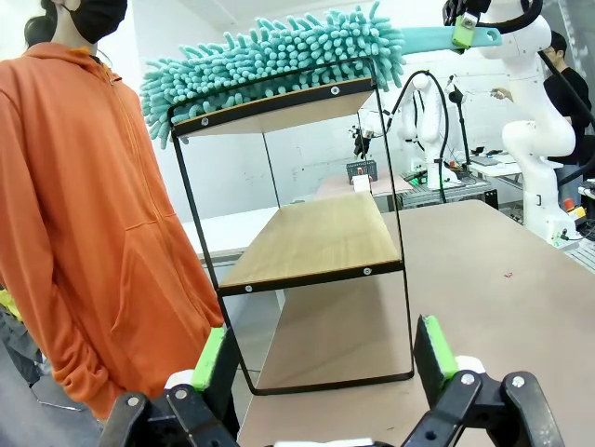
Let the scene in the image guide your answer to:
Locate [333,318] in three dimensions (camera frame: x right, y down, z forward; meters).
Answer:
(0.060, 0.152, 0.553)

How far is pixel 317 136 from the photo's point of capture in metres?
3.538

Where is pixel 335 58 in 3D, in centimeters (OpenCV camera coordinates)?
(3.6, -16.7, 30.0)

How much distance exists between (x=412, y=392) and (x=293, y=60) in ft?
1.259

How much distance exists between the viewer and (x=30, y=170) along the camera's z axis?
14.67 inches

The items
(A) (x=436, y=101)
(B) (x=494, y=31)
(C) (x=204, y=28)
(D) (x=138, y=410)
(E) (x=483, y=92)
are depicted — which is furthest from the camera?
(E) (x=483, y=92)

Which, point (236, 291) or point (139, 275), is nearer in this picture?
point (236, 291)

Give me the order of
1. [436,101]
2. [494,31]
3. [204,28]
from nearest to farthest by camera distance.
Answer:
[494,31]
[436,101]
[204,28]

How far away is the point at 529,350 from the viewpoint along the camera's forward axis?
34.3 centimetres

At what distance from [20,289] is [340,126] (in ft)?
11.359

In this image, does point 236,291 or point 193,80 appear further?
point 236,291

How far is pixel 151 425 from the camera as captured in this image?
87mm

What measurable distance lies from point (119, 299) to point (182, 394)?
449 mm

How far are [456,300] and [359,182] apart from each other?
1669mm

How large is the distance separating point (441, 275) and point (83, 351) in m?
0.641

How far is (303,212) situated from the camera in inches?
24.49

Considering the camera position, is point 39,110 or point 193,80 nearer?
point 193,80

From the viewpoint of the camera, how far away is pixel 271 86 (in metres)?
0.312

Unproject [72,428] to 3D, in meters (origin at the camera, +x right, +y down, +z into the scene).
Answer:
(-1.159, 1.029, 1.226)

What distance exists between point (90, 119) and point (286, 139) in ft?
10.607

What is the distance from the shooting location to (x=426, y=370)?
11.0 centimetres

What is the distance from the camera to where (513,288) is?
0.493 m

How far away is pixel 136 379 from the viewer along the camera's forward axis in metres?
0.477
